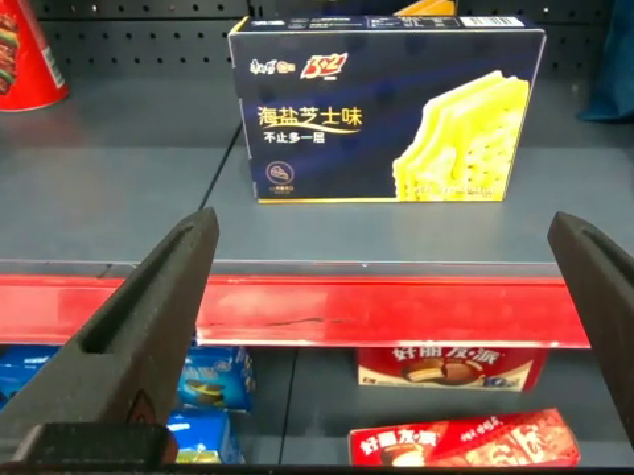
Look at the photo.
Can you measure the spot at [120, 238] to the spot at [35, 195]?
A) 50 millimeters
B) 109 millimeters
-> B)
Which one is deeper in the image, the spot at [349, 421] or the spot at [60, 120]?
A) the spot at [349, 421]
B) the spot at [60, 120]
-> A)
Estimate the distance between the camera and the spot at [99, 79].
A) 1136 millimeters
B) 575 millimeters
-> B)
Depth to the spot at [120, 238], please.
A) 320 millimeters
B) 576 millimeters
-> A)
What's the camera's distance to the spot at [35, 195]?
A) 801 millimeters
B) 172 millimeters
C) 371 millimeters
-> C)
